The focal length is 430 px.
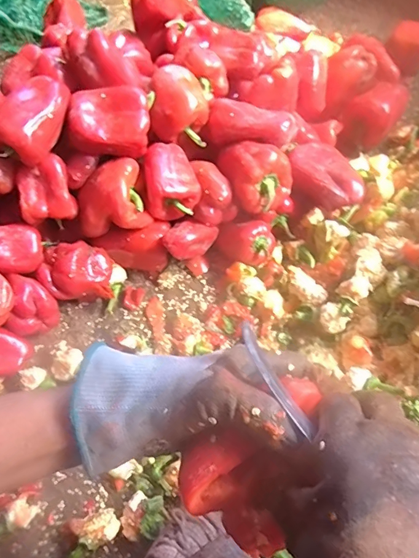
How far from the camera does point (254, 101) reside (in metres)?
0.597

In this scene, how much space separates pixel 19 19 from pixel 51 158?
314 millimetres

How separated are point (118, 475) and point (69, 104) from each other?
0.433 metres

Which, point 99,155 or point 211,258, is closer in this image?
point 99,155

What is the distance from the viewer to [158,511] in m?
0.471

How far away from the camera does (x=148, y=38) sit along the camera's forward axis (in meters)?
0.644

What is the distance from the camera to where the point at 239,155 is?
0.551m

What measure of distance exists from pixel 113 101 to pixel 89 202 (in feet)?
0.402

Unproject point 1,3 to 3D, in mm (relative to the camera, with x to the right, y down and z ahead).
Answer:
(-303, -398, 644)

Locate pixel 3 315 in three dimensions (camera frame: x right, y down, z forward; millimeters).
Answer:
(-242, 43, 495)

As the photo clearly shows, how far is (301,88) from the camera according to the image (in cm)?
62.2

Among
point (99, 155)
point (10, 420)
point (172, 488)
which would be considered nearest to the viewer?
point (10, 420)

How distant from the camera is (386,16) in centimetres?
76.7

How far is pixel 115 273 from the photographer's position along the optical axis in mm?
602

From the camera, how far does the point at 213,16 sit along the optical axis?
0.673 m

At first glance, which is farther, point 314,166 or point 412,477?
point 314,166

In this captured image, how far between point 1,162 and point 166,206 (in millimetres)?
202

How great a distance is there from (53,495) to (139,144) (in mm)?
434

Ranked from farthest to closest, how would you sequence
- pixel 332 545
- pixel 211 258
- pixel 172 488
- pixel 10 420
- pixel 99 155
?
pixel 211 258 > pixel 99 155 > pixel 172 488 > pixel 10 420 > pixel 332 545

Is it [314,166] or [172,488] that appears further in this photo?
[314,166]

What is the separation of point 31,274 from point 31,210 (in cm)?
8.5

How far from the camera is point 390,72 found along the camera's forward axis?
2.225ft

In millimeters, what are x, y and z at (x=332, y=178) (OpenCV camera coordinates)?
(163, -133, 585)
